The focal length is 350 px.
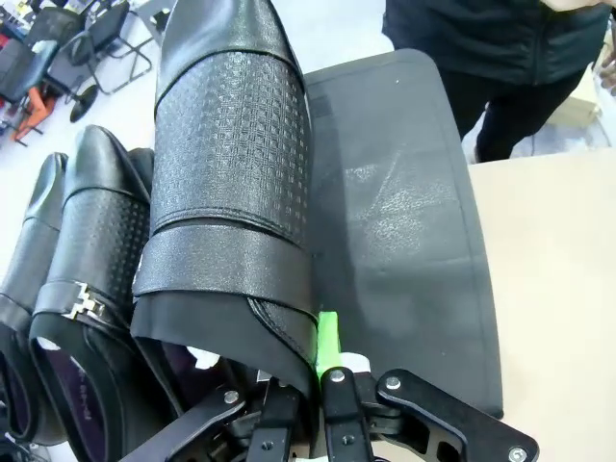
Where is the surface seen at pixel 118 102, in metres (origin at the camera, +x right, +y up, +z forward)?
(-1.339, 0.937, 2.067)

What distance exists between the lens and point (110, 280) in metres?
0.20

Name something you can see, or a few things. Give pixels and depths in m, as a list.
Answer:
- glossy black shoe (232,164): 0.116 m
- black stand (404,221): 0.206 m

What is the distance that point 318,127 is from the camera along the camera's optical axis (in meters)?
0.23

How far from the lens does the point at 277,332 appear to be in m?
0.10

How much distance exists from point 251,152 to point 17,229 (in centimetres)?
311.1

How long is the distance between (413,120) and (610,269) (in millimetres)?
225

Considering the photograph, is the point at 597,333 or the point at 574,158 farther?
the point at 574,158

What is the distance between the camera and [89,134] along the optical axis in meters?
0.25

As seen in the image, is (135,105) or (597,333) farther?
(135,105)

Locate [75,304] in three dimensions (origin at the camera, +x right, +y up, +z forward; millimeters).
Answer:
(-141, -41, 174)

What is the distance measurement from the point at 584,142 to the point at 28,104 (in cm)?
421.1

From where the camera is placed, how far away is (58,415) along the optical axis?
179 millimetres

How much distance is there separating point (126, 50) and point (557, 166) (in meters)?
2.97

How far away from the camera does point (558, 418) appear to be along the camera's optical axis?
20.9 centimetres

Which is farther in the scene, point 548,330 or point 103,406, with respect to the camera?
point 548,330

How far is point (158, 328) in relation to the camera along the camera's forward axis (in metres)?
0.10

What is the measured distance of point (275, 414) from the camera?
0.289 ft
